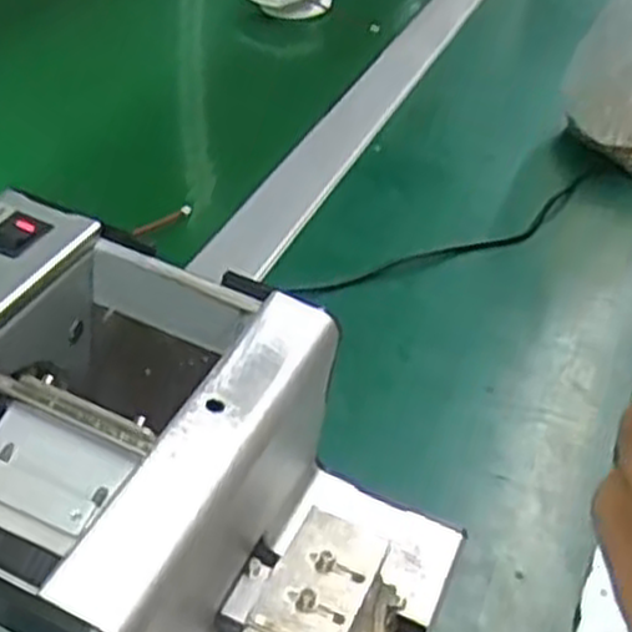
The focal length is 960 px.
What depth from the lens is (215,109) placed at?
1445 millimetres

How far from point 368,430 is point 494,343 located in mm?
104

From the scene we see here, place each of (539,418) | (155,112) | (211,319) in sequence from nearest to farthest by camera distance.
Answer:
(211,319), (539,418), (155,112)

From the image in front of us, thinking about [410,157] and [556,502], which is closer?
[556,502]

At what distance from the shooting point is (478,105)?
2.289 ft

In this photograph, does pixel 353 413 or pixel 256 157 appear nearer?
pixel 353 413

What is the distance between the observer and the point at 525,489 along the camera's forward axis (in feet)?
1.438

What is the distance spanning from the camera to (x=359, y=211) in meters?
0.609

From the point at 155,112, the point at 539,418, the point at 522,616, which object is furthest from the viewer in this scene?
the point at 155,112

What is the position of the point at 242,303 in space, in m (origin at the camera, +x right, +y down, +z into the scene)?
(-0.022, -0.004, 0.289)

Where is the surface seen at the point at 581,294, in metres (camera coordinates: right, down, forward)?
(0.151, -0.012, 0.558)

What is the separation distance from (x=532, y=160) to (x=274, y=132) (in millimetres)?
848

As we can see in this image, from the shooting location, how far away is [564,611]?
390mm

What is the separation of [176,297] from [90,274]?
0.031 metres

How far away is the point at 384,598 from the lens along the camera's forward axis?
0.279m

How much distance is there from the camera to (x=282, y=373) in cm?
26.0

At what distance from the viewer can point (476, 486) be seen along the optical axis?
1.432 ft

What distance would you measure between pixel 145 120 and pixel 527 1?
0.903 meters

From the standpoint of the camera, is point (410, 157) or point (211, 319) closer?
point (211, 319)

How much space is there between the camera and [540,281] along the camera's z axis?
1.842ft

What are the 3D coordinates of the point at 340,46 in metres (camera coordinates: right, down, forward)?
(0.023, -0.248, 0.879)

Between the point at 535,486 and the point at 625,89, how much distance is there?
12.55 inches

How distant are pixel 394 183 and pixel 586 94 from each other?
0.140 m
